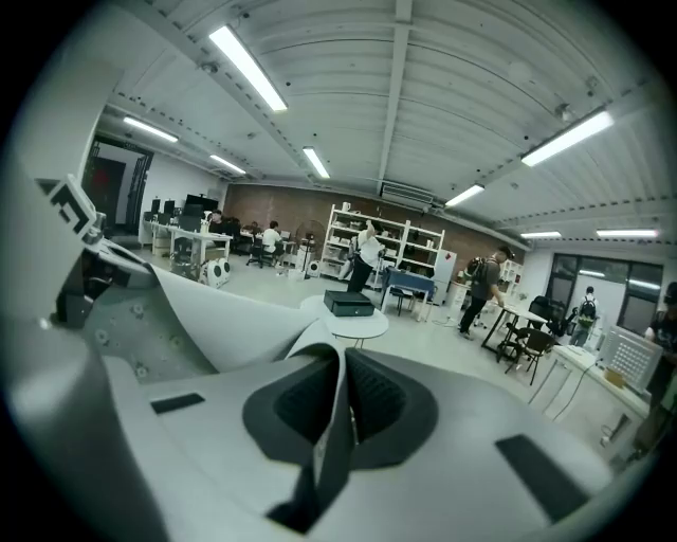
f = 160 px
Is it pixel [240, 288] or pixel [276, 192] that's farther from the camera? Pixel [276, 192] lies farther out.
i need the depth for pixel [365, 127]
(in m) About 1.96 m.
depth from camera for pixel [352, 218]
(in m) That's 4.34 m.
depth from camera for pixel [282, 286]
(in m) It's 3.02 m away.
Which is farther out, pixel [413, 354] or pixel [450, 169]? I'd go with pixel [450, 169].
